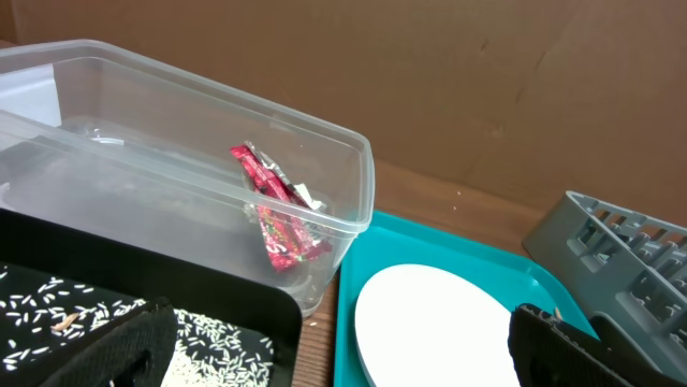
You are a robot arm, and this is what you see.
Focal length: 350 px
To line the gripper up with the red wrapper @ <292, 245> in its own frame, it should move 0.037 m to the left and 0.072 m down.
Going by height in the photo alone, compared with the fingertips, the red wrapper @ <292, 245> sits higher.
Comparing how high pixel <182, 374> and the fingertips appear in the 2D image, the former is lower.
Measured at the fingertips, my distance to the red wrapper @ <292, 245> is 0.161 m.
